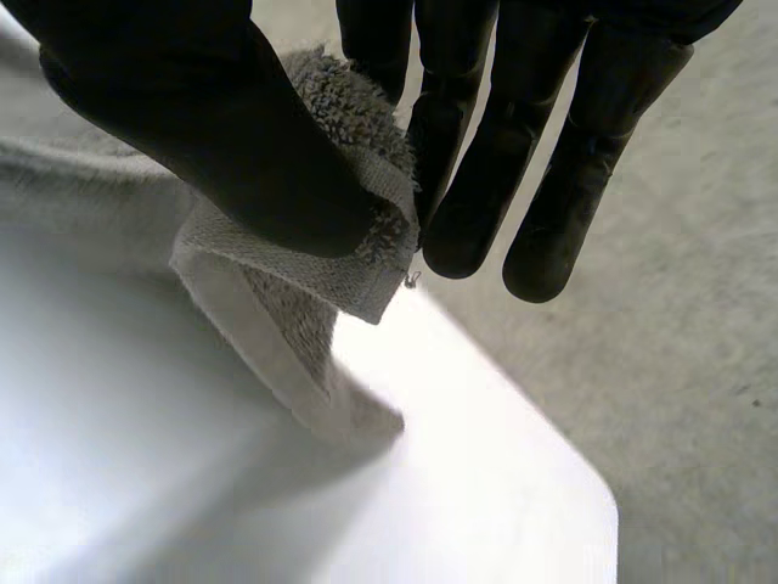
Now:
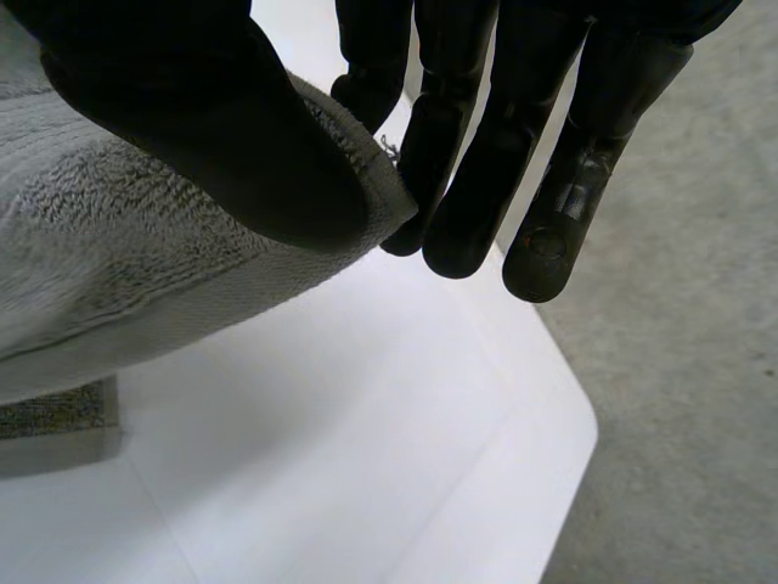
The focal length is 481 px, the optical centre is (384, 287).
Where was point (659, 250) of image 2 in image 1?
[619, 310]
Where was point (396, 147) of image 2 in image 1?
hidden
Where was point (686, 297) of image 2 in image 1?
[657, 349]
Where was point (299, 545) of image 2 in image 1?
out of view
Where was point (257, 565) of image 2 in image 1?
out of view
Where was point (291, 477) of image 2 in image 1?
out of view
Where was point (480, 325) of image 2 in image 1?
[475, 420]
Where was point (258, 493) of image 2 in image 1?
out of view
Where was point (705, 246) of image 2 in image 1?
[659, 298]
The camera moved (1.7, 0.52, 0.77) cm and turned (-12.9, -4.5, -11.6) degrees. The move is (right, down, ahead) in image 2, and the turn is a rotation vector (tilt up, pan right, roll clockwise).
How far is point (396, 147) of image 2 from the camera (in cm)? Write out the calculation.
Match in image 1: hidden, so can't triangulate
Estimated depth ≈ 62.7 cm
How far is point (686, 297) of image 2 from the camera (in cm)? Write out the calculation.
Match in image 1: (657, 349)
Lens distortion: small
Without the rotation = (657, 349) rotated by (12.9, 4.5, 11.6) degrees = (696, 301)
Parallax in x = 696 - 686 = 10 px
Pixels from centre = 696 - 384 = 312 px
Depth = (focal length · move right - pixels from centre · move ahead) / parallax = (481 · 1.7 - 312 · 0.77) / 10 = (817.7 - 240.24) / 10 = 577.46 / 10 = 57.7 cm
